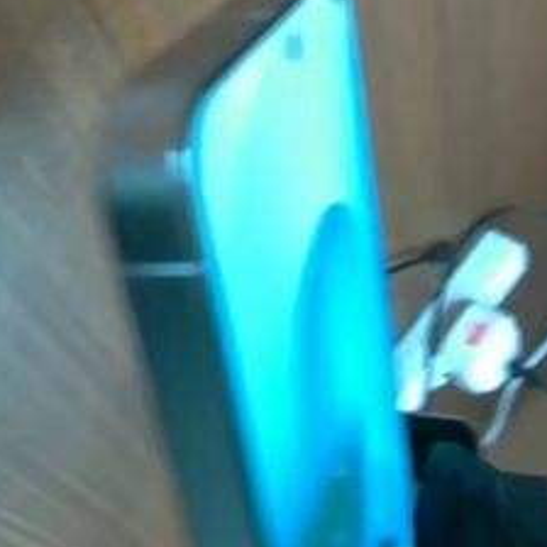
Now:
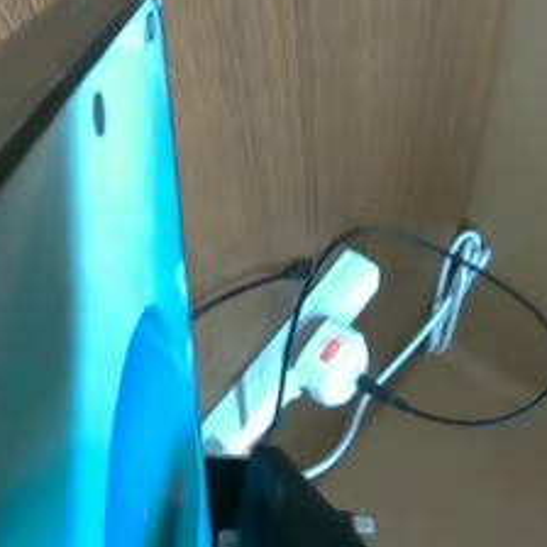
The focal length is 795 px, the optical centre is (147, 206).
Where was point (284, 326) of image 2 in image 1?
[426, 311]
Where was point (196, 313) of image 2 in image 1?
hidden
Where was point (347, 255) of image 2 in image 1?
[490, 235]
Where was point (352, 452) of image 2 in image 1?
[507, 437]
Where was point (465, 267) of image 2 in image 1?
out of view
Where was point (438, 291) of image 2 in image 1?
out of view
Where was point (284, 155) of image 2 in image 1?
[423, 137]
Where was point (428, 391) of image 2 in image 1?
out of view
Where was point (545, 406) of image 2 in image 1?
out of view
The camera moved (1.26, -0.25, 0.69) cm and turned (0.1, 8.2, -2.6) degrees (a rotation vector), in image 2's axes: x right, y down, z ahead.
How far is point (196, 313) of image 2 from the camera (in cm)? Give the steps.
Same point in image 1: hidden, so can't triangulate
Estimated depth ~ 44.0 cm
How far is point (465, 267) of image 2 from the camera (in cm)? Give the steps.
Same point in image 1: out of view, so can't triangulate
Estimated depth ~ 81.1 cm
